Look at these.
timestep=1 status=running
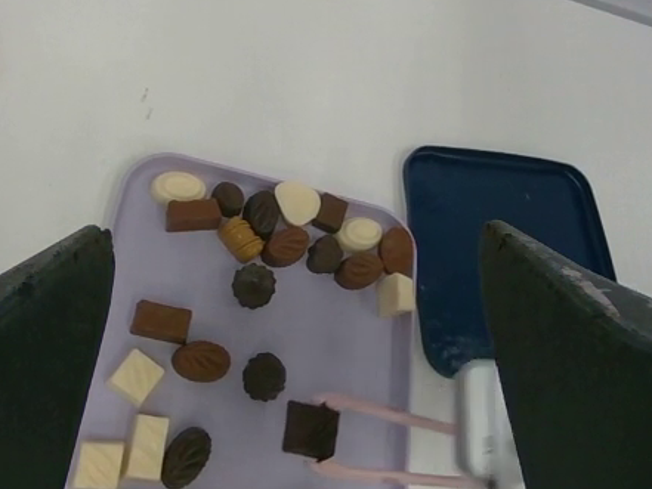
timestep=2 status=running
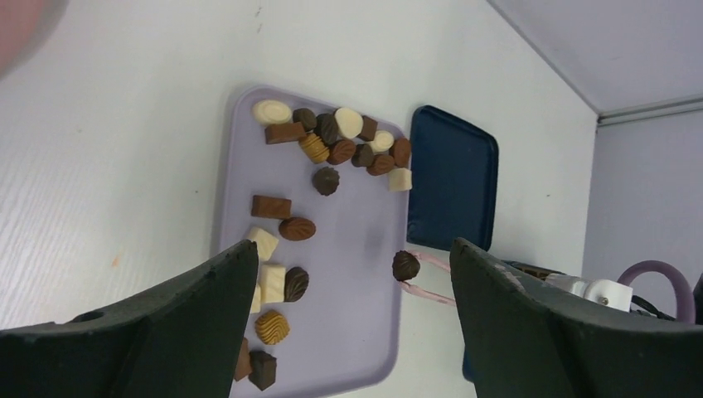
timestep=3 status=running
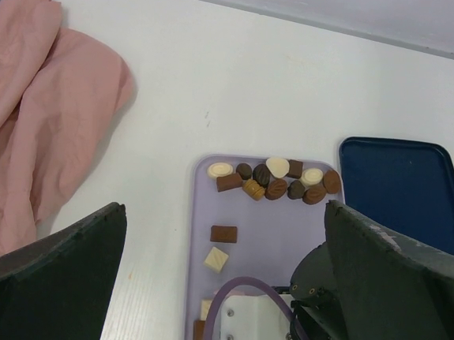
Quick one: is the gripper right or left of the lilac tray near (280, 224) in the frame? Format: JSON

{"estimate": "left"}

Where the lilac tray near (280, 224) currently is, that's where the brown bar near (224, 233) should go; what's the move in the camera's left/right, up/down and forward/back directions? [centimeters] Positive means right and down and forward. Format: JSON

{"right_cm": 7.8, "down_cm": -0.8, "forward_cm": 2.6}

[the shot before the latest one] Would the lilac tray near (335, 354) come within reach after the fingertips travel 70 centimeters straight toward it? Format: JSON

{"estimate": true}

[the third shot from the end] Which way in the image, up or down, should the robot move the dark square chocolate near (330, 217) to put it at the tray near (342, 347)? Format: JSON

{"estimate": "down"}

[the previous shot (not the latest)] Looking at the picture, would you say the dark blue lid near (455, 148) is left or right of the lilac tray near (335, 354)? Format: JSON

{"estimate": "right"}

